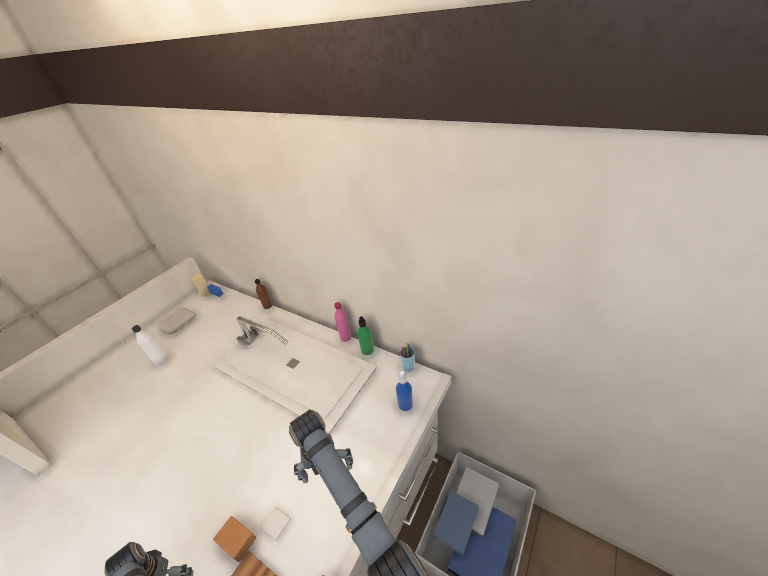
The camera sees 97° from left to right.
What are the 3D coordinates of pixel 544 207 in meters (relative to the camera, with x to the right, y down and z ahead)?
(0.428, -0.215, 0.913)

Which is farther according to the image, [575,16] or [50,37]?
[50,37]

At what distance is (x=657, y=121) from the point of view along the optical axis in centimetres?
69.0

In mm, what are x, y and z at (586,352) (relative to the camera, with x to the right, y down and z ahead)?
(662, 211, 1119)

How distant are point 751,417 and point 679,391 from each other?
0.551 feet

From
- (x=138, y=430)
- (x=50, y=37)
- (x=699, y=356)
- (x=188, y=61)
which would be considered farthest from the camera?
(x=50, y=37)

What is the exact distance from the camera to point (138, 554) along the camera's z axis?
2.806ft

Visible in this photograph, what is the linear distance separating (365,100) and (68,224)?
2.182 m

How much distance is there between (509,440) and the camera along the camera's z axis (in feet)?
5.419

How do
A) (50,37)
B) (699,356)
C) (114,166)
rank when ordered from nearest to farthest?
(699,356) < (50,37) < (114,166)

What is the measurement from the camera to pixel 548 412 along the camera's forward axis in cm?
138.8

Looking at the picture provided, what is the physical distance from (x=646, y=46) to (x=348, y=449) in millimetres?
1070

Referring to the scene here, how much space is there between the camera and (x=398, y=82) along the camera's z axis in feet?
2.979

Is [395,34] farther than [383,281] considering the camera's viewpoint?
No

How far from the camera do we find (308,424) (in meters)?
0.744

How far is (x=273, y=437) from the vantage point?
4.620ft

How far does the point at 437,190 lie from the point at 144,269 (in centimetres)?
244.7

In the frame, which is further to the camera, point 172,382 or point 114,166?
point 114,166

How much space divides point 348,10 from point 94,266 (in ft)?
7.652

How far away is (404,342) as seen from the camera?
161.8 cm

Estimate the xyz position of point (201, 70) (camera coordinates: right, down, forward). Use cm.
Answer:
(-66.4, -79.1, 124.5)

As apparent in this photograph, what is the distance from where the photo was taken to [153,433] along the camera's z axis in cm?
147.5

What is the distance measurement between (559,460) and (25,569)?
2.025 meters
